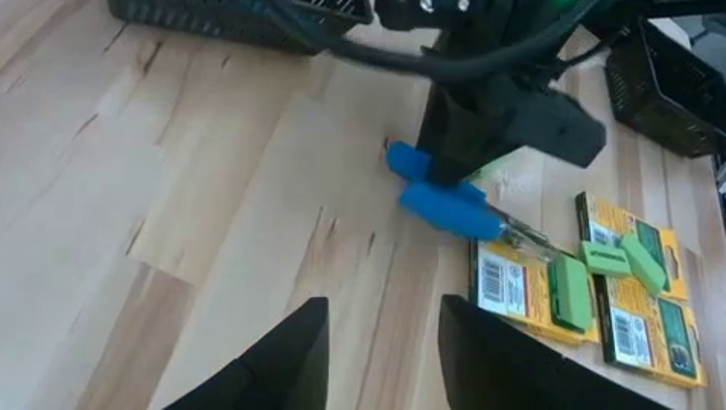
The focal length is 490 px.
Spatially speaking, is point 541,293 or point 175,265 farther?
point 541,293

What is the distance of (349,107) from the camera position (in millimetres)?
342

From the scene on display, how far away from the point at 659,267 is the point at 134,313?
0.405 metres

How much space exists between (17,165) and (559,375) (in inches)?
9.57

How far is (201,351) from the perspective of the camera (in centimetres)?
22.7

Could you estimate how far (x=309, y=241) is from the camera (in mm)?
282

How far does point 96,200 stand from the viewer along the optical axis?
0.231 metres

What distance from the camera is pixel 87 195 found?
230 millimetres

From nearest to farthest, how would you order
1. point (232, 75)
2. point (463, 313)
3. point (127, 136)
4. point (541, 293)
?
point (463, 313) < point (127, 136) < point (232, 75) < point (541, 293)

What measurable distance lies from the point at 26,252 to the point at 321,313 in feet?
0.585

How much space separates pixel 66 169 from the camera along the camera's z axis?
0.753 feet

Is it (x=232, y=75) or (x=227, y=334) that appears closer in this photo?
(x=227, y=334)

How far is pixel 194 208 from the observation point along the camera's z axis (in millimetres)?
255

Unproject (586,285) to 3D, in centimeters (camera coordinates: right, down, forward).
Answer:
(16.3, 5.9, 36.4)

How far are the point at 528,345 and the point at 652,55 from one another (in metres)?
0.595

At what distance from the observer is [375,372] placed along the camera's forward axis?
0.881ft

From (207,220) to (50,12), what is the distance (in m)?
0.139

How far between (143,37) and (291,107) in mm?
94

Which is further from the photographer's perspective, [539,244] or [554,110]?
[539,244]

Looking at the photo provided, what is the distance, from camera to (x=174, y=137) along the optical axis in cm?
26.6

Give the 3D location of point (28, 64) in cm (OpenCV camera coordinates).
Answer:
(-16.7, -7.0, 24.1)

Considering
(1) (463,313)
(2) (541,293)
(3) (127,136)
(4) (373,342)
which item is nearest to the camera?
(1) (463,313)

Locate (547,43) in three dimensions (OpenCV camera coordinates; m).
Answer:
(0.090, -0.079, 0.249)
